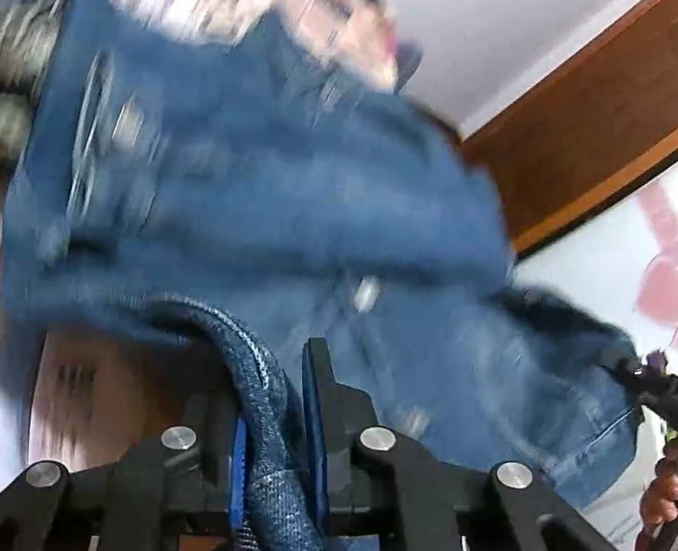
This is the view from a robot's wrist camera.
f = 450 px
Q1. What is the depth value of the spot at pixel (451, 121)?
A1. Roughly 236.9 cm

Q2. Compute the depth of the spot at pixel (429, 222) in camera coordinates.
A2. Roughly 39.1 cm

Q3. which one is more distant the spot at pixel (379, 358) or the spot at pixel (38, 315)
A3. The spot at pixel (379, 358)

Q4. Find the distance between the spot at pixel (332, 287) and the camera.
A4. Roughly 31.4 cm

Q5. How far does the camera sit from the spot at pixel (633, 387)?
A5. Roughly 29.5 cm

